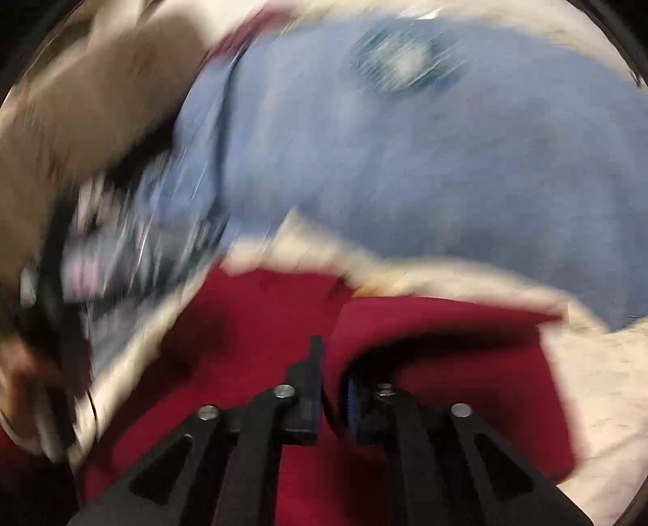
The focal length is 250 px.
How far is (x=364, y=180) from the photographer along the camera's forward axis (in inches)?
12.39

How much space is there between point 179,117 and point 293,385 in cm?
63.5

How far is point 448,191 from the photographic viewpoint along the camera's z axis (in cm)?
27.0

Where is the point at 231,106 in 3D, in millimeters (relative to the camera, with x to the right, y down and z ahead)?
(-193, -340, 384)

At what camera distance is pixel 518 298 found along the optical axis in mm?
246

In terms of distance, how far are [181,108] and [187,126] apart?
7.1 cm

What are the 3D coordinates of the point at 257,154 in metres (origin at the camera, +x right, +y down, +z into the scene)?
(-0.120, -0.209, 0.377)

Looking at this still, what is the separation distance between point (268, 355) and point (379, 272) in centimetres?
16.3

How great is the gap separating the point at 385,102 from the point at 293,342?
1.046ft

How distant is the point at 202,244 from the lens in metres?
0.432

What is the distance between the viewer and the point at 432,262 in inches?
11.83

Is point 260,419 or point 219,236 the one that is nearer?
point 260,419

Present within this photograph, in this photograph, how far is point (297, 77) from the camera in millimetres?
309

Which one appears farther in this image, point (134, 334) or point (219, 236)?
point (219, 236)

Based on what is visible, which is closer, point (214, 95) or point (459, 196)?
point (459, 196)

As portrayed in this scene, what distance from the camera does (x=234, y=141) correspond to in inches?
15.75

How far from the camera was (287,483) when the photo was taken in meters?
0.125
